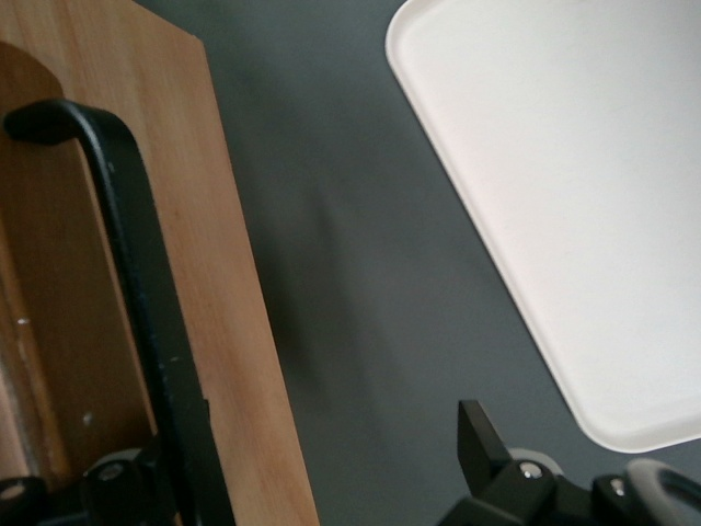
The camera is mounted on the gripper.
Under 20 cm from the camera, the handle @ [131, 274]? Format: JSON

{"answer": true}

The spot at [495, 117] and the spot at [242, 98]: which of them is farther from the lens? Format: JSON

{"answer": "spot at [242, 98]"}

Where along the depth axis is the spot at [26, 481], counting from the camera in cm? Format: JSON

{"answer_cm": 9}

